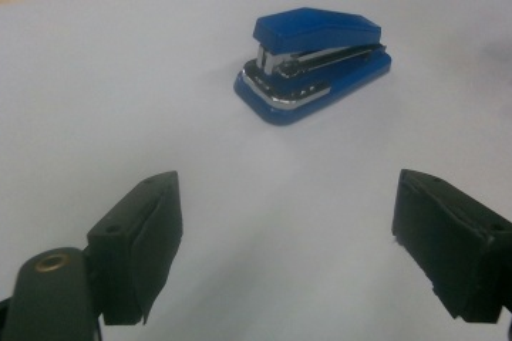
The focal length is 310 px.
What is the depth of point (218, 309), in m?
0.135
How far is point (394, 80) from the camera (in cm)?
25.8
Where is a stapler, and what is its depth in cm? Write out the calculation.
Position in the image: (323, 56)
Endpoints: (237, 90), (371, 21)
Apparent span = √((371 − 237)² + (90 − 21)²) = 151 px
True span ≈ 11.6 cm
Depth = focal length × true span ÷ apparent span = 310 × 11.6 ÷ 151 = 23.8 cm
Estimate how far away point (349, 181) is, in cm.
18.7
